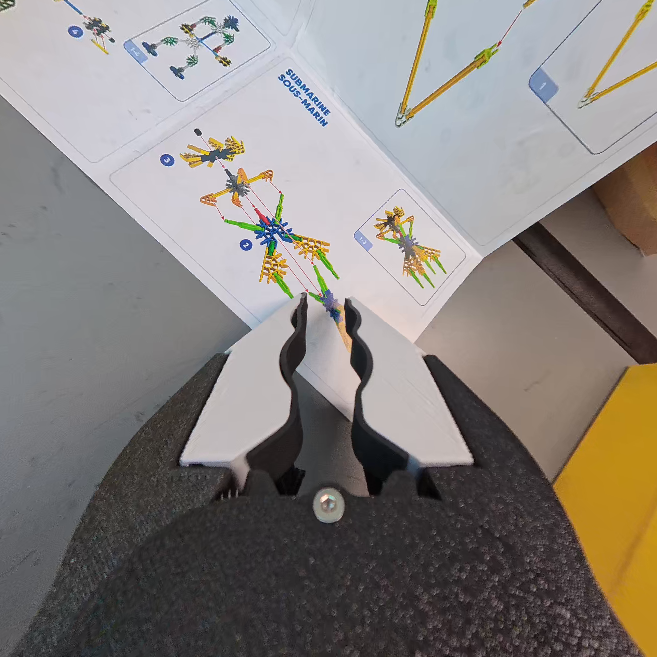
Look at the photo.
Does the point at 638,553 or the point at 591,390 sit farther from the camera?
A. the point at 591,390
B. the point at 638,553
A

Does the point at 132,119 or the point at 37,494 sit farther from the camera?
A. the point at 37,494
B. the point at 132,119
B

Does the point at 639,55 or the point at 471,165 sit farther from the camera?
A. the point at 639,55
B. the point at 471,165
B

What depth does the camera see the point at 75,194 at?
A. 12.0 in
B. 5.5 in
B

